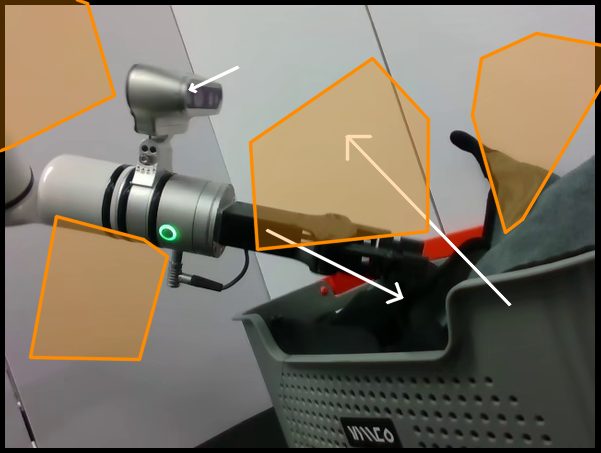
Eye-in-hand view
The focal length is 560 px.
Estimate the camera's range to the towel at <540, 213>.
0.355 m
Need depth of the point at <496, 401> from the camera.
0.292 m
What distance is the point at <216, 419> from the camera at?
0.888 m
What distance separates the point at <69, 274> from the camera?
0.801 m
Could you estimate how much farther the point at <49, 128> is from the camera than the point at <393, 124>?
0.177 m
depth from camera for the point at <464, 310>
0.286 m
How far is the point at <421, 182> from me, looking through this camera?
0.625 m
